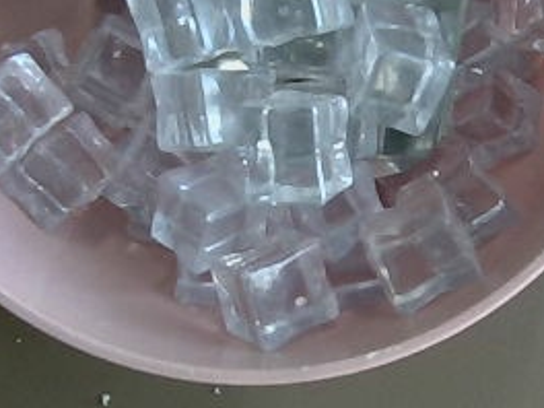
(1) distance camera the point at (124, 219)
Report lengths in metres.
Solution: 0.282 m
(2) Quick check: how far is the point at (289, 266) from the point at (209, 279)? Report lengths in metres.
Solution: 0.033 m
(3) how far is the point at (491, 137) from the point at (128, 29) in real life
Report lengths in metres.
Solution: 0.104 m
